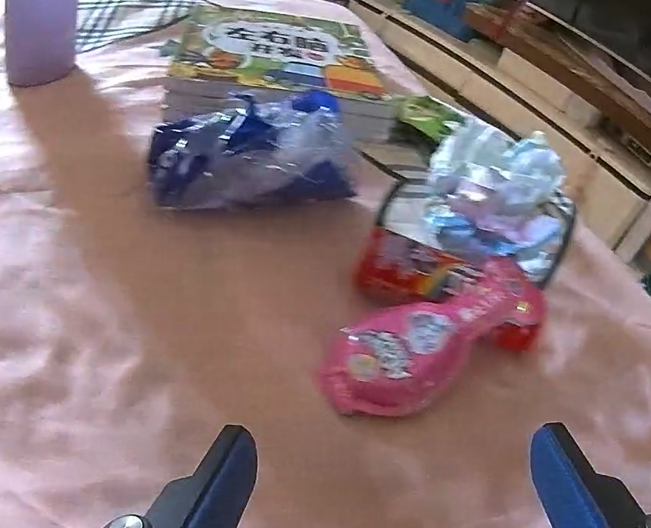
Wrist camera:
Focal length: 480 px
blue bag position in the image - (248,157)
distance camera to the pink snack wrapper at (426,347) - 190mm
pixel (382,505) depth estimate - 159mm
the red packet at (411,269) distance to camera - 219mm
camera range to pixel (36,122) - 279mm
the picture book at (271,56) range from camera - 352mm
